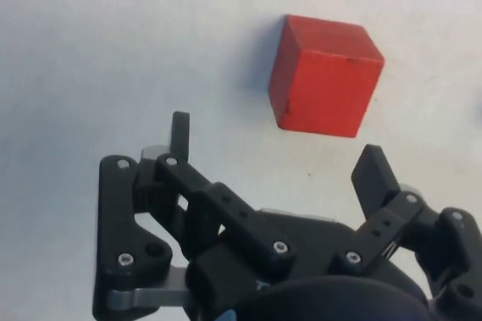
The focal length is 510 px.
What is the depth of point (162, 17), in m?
0.313
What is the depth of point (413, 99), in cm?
35.5
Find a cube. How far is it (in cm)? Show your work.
Pixel: (326, 74)
Edges: (317, 133), (334, 21)
Apparent size = √((334 - 317)² + (133 - 21)²) = 113 px
Real size ≈ 6.9 cm
Distance = focal length × real size / apparent size = 510 × 6.9 / 113 = 31.1 cm
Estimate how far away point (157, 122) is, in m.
0.360
